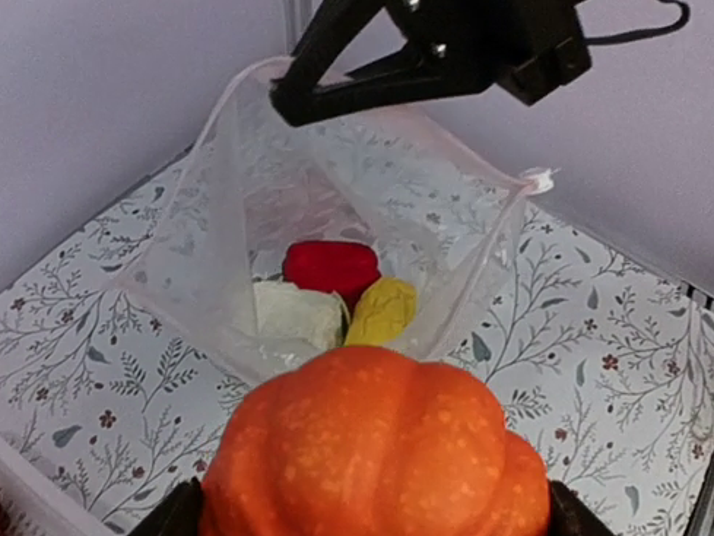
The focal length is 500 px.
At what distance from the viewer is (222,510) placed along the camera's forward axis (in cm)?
8.1

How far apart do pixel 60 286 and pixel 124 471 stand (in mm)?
231

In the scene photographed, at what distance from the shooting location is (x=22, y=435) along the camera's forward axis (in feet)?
1.239

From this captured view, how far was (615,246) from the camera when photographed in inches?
22.14

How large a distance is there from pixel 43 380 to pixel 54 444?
7.1cm

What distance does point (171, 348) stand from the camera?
44.6 centimetres

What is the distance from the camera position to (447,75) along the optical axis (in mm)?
168

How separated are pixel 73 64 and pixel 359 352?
525mm

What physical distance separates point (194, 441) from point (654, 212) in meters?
0.566

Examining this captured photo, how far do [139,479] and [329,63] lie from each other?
1.193ft

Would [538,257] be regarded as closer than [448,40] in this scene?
No

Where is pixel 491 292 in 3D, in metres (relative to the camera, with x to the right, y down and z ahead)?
(0.136, 0.025, 0.493)

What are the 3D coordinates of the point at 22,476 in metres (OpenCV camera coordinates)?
(-0.224, 0.140, 0.262)

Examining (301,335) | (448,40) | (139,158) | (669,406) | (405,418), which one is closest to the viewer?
(405,418)

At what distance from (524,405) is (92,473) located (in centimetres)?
38.5

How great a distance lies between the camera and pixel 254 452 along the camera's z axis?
0.278 ft

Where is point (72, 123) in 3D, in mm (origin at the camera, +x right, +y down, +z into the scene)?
(-324, -162, 487)

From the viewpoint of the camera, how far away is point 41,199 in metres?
0.498

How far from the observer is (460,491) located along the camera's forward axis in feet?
0.242

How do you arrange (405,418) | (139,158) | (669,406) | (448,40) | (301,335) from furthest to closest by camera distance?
(139,158) → (669,406) → (301,335) → (448,40) → (405,418)

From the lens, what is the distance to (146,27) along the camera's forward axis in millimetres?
500

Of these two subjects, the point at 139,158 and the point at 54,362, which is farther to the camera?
the point at 139,158

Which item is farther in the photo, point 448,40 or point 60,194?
point 60,194
